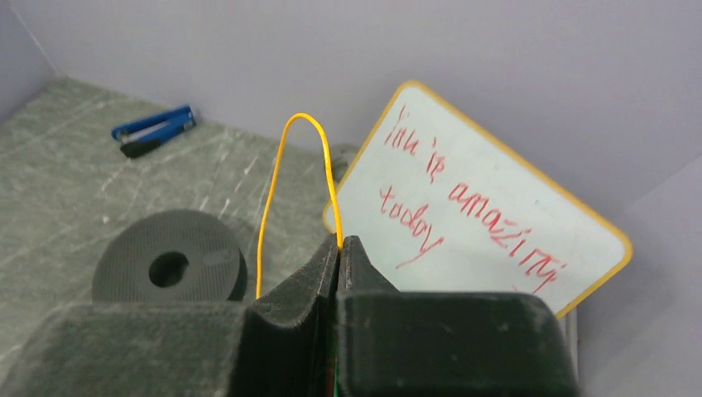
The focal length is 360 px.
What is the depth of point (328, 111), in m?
0.647
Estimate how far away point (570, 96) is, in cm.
48.3
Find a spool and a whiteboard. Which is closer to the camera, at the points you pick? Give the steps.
Spool: pixel (171, 260), depth ≈ 53.8 cm
Whiteboard: pixel (466, 223), depth ≈ 48.3 cm
Depths: 48.3 < 53.8
Closer: whiteboard
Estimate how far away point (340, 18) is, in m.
0.502
